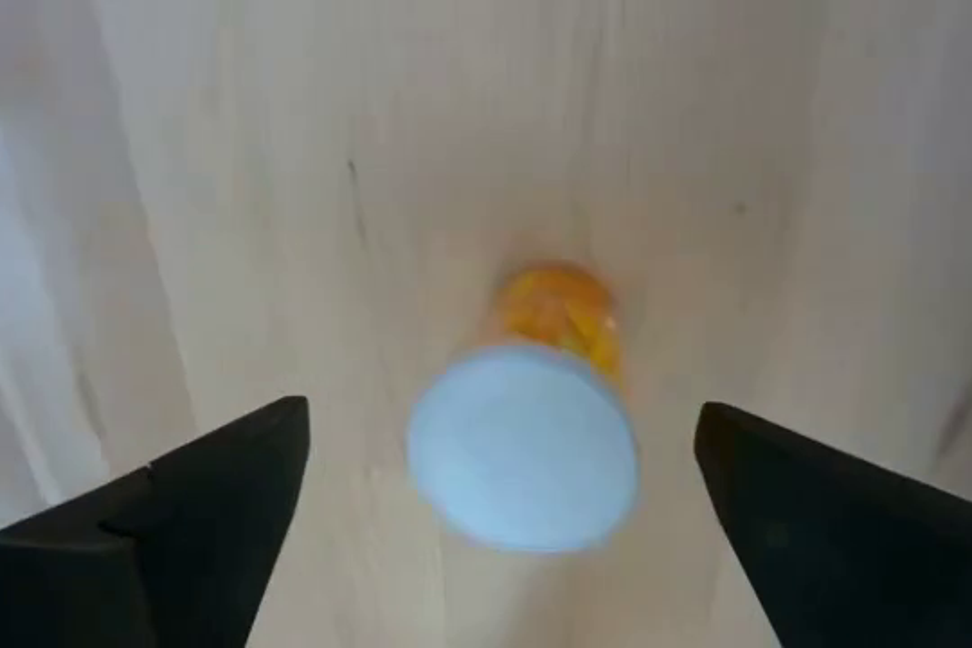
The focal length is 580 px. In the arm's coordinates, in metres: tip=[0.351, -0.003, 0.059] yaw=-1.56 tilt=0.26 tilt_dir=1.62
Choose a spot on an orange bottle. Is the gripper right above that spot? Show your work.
Orange bottle: at (528, 432)
Going straight down, the gripper lands at: (505, 431)
Offset right in the image ≈ 0.004 m
Offset up in the image ≈ 0.002 m
Image right, in the arm's axes = (cos(yaw), sin(yaw)) = (cos(-1.56), sin(-1.56)) = (0.011, -1.000)
Image up, in the arm's axes = (-sin(yaw), cos(yaw)) = (1.000, 0.011)
Move = offset right × image right + offset up × image up = 0.004 × (0.011, -1.000) + 0.002 × (1.000, 0.011) = (0.002, -0.004) m
Target = tip + move = (0.351, -0.003) + (0.002, -0.004) = (0.353, -0.007) m
Length of the move = √(0.002² + (-0.004)²) = 0.004 m
Lined up (within 0.02 m)? 0.004 < 0.02, so yes
